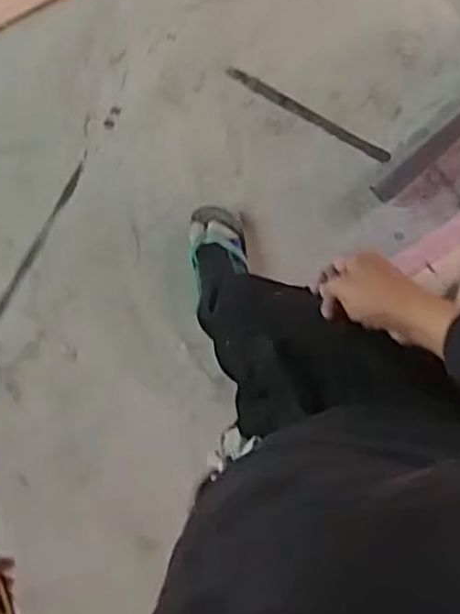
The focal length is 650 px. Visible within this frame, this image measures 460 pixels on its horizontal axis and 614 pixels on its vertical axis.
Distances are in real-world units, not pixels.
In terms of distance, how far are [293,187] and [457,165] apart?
13.04 inches

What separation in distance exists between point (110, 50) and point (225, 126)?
299 millimetres

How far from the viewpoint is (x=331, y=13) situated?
1.26 m

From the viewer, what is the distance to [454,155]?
1305 millimetres

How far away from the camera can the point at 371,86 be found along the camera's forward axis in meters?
1.29

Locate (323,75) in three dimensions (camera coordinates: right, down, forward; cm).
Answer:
(19.3, -48.2, 128.9)

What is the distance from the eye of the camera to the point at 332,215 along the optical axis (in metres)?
1.32

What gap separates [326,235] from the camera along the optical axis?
1325mm

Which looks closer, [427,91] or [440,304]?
[440,304]

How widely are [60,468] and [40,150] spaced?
0.67 m

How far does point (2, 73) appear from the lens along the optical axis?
1301 mm

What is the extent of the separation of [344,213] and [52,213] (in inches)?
24.17

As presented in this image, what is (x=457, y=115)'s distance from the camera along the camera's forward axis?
1.29m

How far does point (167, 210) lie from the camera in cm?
134.9

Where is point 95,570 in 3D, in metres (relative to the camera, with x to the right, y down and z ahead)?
(-0.270, 0.505, 1.377)

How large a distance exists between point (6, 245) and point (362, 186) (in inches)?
29.85

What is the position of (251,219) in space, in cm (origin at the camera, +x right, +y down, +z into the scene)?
(4.3, -18.7, 132.8)

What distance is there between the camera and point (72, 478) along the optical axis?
4.591 ft

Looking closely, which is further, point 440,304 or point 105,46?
point 105,46

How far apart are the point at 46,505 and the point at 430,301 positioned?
3.450ft
